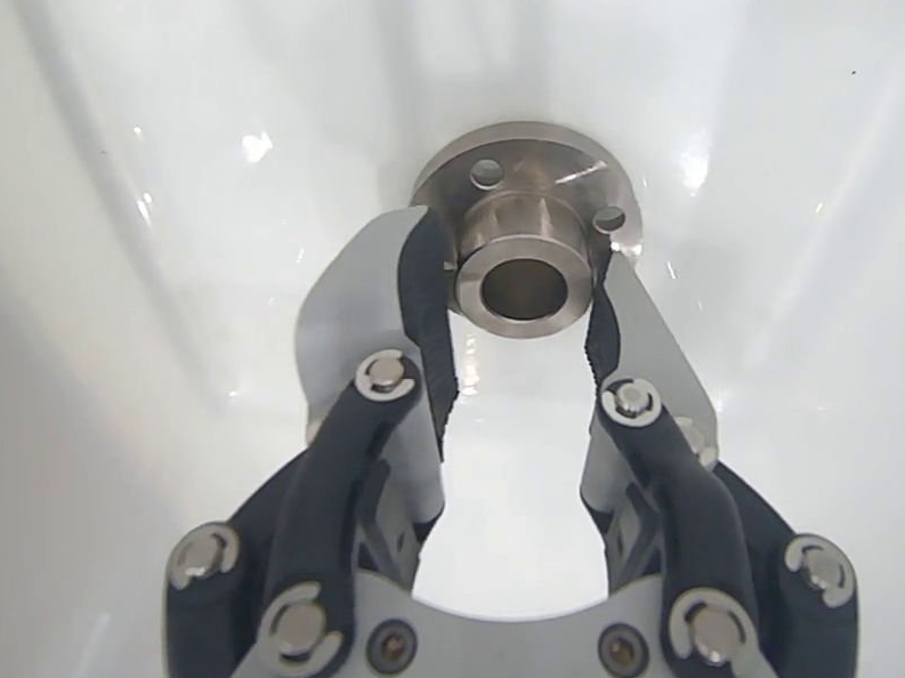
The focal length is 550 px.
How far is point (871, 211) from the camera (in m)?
0.134
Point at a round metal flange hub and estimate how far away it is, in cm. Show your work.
Location: (533, 203)
Edge pixels: (495, 125), (572, 322)
Span in the image = √((572 − 495)² + (322 − 125)²) = 212 px
Physical span ≈ 4.9 cm
Distance from the camera = focal length × physical span / span in the image = 550 × 4.9 / 212 = 12.7 cm
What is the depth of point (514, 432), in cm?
19.1
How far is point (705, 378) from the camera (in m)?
0.174
